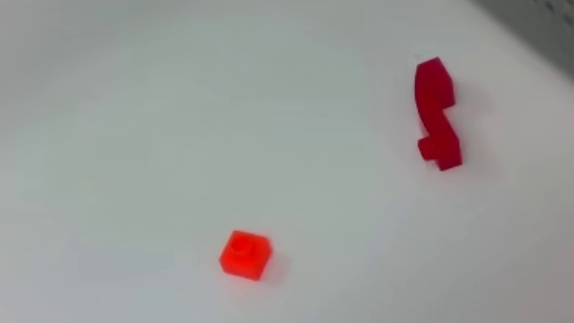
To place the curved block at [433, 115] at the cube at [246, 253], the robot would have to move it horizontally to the left in the image.
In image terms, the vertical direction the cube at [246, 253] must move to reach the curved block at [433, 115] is up.
